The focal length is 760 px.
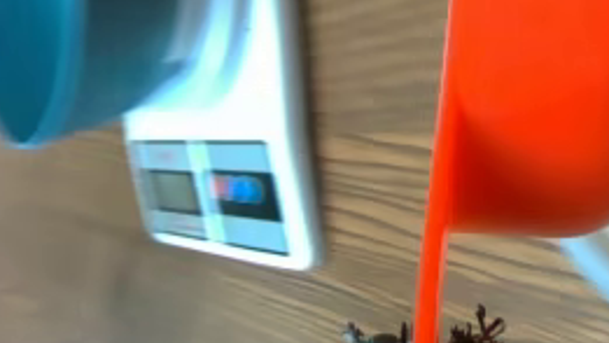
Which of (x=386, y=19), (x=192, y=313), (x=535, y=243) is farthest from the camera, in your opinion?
(x=192, y=313)

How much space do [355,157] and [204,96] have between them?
8.4 cm

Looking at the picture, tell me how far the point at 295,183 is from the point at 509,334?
0.390ft

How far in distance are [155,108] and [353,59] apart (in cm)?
11.6

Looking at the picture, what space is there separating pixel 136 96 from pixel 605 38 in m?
0.283

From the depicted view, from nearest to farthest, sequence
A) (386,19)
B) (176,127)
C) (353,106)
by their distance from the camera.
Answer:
(386,19)
(353,106)
(176,127)

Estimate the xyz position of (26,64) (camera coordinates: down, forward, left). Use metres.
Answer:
(-0.057, 0.417, 0.141)

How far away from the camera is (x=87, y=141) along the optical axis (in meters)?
0.581

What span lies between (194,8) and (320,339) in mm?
165

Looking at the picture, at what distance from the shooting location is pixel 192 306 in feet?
1.574

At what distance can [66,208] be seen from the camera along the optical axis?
0.632 metres

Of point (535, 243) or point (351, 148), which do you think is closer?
point (535, 243)

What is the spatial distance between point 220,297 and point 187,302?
0.043 metres

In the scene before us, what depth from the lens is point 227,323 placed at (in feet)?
1.470

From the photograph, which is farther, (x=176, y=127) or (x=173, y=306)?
(x=173, y=306)

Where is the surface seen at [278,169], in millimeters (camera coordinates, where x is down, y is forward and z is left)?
(-2, 350, 10)

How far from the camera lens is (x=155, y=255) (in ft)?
1.684

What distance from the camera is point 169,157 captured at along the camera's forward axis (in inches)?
17.00

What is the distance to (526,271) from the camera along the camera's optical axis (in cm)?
26.6

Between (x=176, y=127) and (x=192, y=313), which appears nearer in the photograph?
(x=176, y=127)

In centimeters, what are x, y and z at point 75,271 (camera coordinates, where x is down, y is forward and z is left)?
(7.5, 62.8, 17.0)

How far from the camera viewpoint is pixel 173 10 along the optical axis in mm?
325

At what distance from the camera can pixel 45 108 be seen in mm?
399
